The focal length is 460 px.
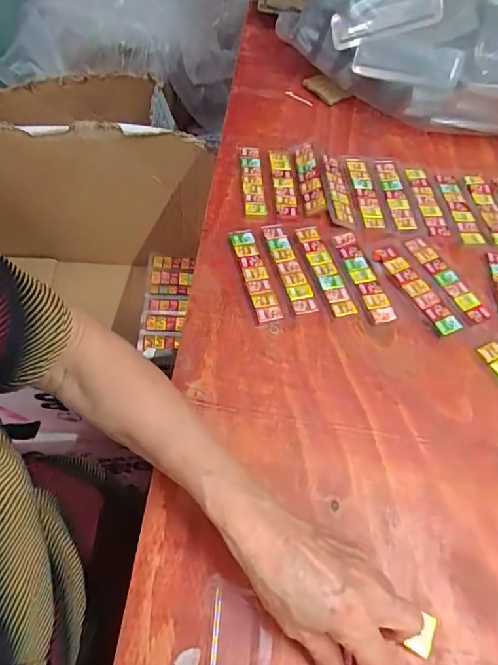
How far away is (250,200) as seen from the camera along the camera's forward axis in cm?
55.1

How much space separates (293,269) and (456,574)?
300 millimetres

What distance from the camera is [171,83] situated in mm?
1405

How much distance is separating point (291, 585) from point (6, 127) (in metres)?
0.759

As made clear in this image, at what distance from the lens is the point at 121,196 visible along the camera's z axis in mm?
854

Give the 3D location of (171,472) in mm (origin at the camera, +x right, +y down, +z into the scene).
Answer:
(-55, 97, 329)

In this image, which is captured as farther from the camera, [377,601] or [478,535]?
[478,535]

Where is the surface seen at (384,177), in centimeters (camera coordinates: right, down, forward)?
(17.3, -20.1, 59.5)

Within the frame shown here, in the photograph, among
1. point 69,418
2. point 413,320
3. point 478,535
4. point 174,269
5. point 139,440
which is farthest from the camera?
point 174,269

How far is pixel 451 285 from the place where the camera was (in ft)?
1.666

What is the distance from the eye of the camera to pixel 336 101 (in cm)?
67.9

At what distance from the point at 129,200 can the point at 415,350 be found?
607mm

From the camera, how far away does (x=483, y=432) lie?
0.433 metres

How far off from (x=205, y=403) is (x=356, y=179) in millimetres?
355

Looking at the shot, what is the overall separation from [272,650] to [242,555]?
3.22 inches

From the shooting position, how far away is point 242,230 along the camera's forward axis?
1.712 feet

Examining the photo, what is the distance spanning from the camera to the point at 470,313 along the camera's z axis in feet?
1.619

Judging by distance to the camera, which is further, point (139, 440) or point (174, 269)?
point (174, 269)

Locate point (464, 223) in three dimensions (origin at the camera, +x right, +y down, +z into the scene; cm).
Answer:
(25.8, -13.2, 56.7)

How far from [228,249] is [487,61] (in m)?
0.415

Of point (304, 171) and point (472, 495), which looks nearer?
point (472, 495)

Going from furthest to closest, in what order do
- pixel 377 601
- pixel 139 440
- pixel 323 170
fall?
pixel 323 170 > pixel 139 440 > pixel 377 601

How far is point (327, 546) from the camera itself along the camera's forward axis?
31.2 cm
